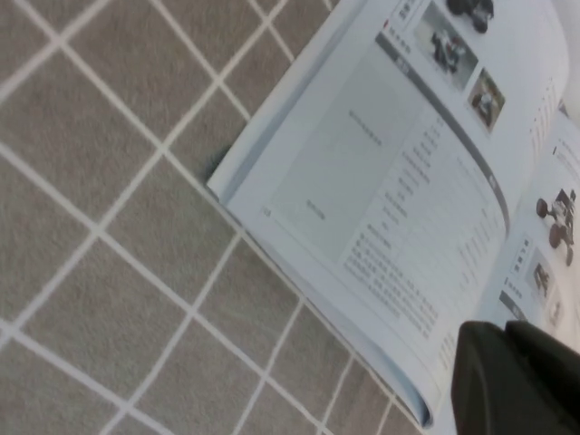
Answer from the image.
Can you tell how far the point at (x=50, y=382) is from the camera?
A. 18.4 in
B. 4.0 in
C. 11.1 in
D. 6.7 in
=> D. 6.7 in
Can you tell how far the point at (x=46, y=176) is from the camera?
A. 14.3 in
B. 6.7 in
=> B. 6.7 in
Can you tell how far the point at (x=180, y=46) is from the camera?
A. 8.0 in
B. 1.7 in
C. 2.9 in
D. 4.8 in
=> A. 8.0 in
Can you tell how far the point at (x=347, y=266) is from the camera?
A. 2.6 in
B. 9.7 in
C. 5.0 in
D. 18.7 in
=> B. 9.7 in
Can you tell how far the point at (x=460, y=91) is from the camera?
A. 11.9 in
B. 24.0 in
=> A. 11.9 in
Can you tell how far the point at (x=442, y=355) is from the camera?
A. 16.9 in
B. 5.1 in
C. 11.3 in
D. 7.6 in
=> C. 11.3 in
